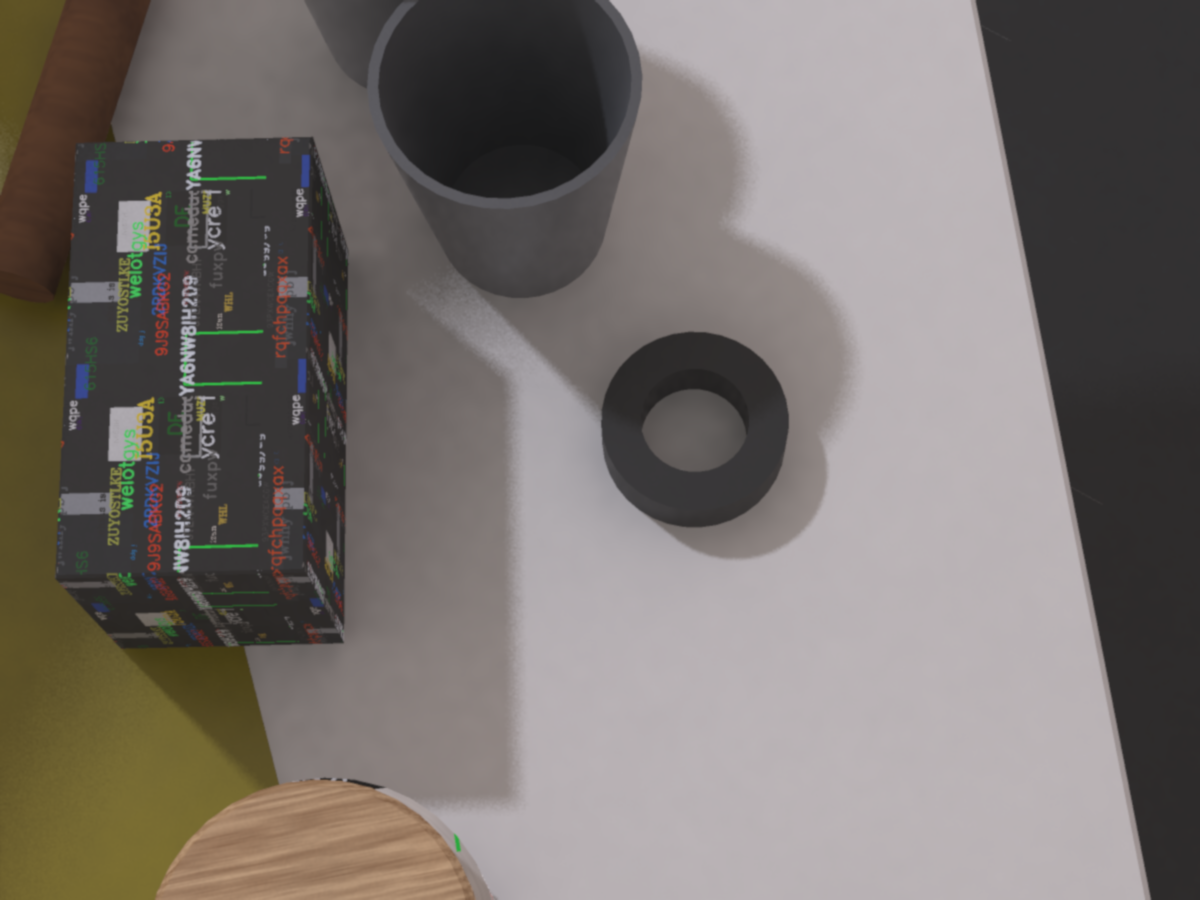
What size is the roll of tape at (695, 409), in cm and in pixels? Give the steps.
True span ≈ 5.8 cm
Opposite edges: (695, 332), (695, 526)
Span in the image = 526 - 332 = 194 px
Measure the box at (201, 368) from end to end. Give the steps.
True span ≈ 14.7 cm
Opposite edges: (199, 646), (204, 140)
Span in the image = sqrt((204 - 199)^2 + (646 - 140)^2) = 506 px
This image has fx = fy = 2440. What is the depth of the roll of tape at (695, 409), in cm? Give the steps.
Depth = focal length * true span / span in the image = 2440 * 5.8 / 194 = 72.9 cm
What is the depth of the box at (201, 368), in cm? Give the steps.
Depth = focal length * true span / span in the image = 2440 * 14.7 / 506 = 70.9 cm
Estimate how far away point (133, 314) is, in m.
0.661
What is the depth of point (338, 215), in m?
0.761
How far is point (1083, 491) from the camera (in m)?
1.471
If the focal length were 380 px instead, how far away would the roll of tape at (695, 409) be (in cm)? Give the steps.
Depth = focal length * true span / span in the image = 380 * 5.8 / 194 = 11.4 cm
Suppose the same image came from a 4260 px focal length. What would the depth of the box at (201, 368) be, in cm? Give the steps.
Depth = focal length * true span / span in the image = 4260 * 14.7 / 506 = 123.8 cm
